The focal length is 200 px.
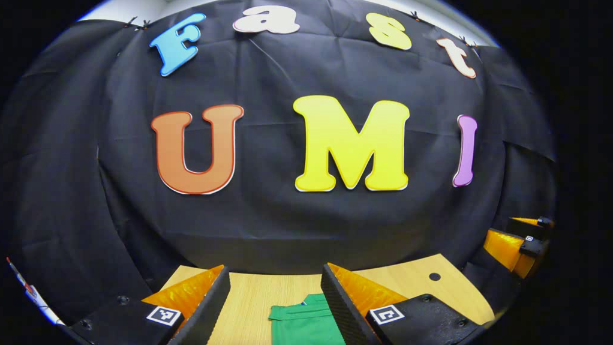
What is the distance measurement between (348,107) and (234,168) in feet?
1.28

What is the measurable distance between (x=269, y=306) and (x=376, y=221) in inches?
17.97

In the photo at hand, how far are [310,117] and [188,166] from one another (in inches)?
15.56

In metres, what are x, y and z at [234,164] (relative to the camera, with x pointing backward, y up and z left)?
(-0.515, 0.030, 0.203)

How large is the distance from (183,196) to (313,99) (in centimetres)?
51.8

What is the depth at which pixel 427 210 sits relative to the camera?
1.969 ft

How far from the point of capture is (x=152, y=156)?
1.560 feet

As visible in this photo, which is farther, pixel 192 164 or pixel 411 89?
pixel 411 89

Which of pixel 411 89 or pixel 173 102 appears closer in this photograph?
pixel 173 102

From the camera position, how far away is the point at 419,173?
22.91 inches

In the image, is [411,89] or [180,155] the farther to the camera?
[411,89]

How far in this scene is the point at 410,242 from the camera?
609 millimetres

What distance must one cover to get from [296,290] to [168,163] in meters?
0.63

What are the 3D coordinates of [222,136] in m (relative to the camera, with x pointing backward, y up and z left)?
(-0.506, 0.123, 0.236)

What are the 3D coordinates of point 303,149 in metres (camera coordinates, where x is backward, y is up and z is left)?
(-0.536, 0.075, 0.007)

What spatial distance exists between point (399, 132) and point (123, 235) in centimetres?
106.7

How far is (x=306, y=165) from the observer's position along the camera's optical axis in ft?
1.77

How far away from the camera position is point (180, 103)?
48.0 centimetres

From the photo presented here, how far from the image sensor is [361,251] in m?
0.59

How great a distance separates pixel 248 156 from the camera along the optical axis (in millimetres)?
520

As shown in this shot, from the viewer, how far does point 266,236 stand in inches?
21.52
